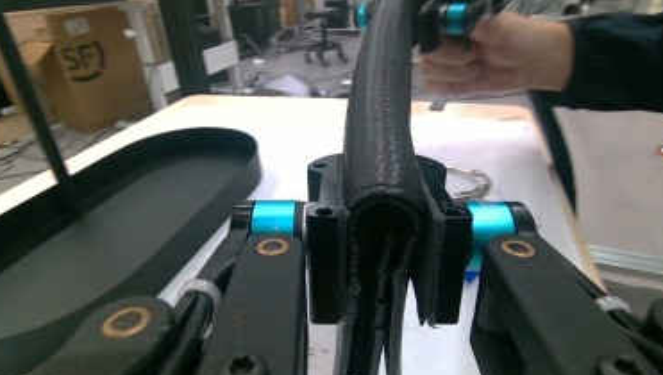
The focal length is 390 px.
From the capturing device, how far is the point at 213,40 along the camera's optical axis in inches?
99.48

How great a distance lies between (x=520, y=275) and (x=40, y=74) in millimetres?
2839

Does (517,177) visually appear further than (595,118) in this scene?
No

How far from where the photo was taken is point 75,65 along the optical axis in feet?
6.974

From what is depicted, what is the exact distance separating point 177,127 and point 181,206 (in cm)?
22.5

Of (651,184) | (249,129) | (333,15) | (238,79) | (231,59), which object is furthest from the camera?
(333,15)

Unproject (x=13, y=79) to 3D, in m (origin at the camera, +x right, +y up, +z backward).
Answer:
(-0.239, 0.081, -0.292)

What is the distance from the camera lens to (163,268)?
26.0cm

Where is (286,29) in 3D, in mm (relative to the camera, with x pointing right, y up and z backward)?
(-471, 1676, -4077)

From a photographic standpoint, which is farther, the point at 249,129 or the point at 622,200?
the point at 622,200

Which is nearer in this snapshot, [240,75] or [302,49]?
[240,75]

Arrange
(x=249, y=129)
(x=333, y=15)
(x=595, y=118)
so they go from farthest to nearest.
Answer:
(x=333, y=15)
(x=595, y=118)
(x=249, y=129)

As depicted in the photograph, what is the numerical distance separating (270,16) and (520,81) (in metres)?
3.933

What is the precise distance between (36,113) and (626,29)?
0.489 m

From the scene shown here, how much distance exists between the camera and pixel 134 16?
189.6 cm

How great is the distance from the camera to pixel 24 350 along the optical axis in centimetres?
20.6

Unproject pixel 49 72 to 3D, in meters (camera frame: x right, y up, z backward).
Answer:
(-1.575, 0.644, -2.159)

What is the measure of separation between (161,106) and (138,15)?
0.466 metres

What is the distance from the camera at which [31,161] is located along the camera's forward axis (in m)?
1.985

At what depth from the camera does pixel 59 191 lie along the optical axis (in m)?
0.340

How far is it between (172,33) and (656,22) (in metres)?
1.287

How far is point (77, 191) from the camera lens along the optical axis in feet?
1.166

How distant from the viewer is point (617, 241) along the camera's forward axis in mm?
1214
